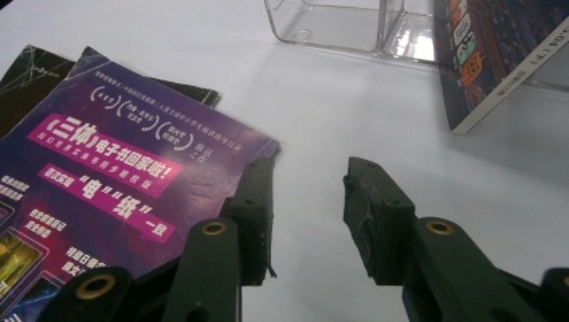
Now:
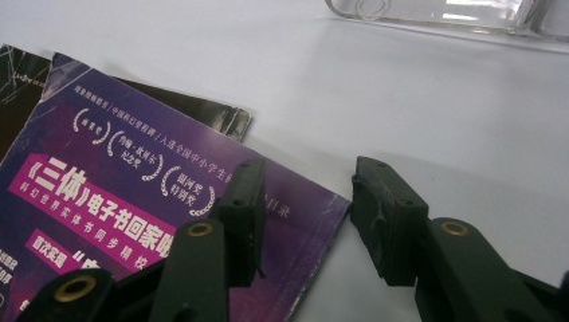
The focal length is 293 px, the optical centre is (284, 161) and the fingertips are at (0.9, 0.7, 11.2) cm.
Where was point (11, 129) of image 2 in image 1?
[28, 101]
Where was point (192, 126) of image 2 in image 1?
[182, 99]
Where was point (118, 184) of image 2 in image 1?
[122, 133]
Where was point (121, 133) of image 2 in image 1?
[129, 102]
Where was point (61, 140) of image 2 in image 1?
[78, 105]
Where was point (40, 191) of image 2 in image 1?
[56, 138]
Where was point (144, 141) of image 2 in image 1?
[146, 107]
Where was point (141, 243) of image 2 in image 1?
[136, 167]
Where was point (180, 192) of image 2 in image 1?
[169, 137]
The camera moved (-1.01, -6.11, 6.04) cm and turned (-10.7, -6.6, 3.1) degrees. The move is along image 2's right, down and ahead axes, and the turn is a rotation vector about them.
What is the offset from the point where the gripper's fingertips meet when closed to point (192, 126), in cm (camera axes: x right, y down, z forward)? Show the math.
In image 1: (182, 99)
Lens distortion: small
Without the rotation = (182, 99) rotated by (10.7, 6.6, -3.1) degrees = (209, 47)
Parallax in y = 47 - 126 = -79 px
Pixels from centre = 47 - 161 = -114 px
Depth = (focal length * move down - pixels from centre * move ahead) / parallax = (293 * (-6.11) - (-114) * 6.04) / (-79) = (-1790.23 - (-688.56)) / (-79) = -1101.67 / (-79) = 13.9 cm
Right of the camera = (x - centre x) * depth / focal length = (192 - 284) * 13.9 / 293 = -4.4 cm
Down from the camera = (y - centre y) * depth / focal length = (126 - 161) * 13.9 / 293 = -1.7 cm
From the fingertips = (right, down, depth) - fingertips = (-4.4, -1.7, 13.9) - (0.9, 0.7, 11.2) = (-5.3, -2.4, 2.7) cm
Between the fingers? no
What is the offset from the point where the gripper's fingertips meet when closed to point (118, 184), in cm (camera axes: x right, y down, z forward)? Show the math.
In image 1: (122, 133)
Lens distortion: small
Without the rotation = (122, 133) rotated by (10.7, 6.6, -3.1) degrees = (157, 87)
Parallax in y = 87 - 184 = -97 px
Pixels from centre = 87 - 161 = -74 px
Depth = (focal length * move down - pixels from centre * move ahead) / parallax = (293 * (-6.11) - (-74) * 6.04) / (-97) = (-1790.23 - (-446.96)) / (-97) = -1343.27 / (-97) = 13.8 cm
Right of the camera = (x - centre x) * depth / focal length = (118 - 284) * 13.8 / 293 = -7.8 cm
Down from the camera = (y - centre y) * depth / focal length = (184 - 161) * 13.8 / 293 = 1.1 cm
From the fingertips = (right, down, depth) - fingertips = (-7.8, 1.1, 13.8) - (0.9, 0.7, 11.2) = (-8.7, 0.4, 2.6) cm
Between the fingers? no
